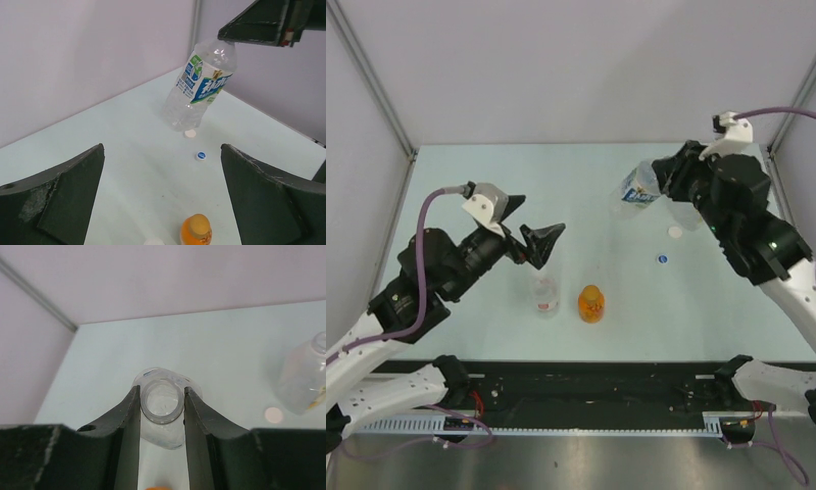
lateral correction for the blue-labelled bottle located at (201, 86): 0.06 metres right
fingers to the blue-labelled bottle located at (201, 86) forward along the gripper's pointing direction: 0.16 metres
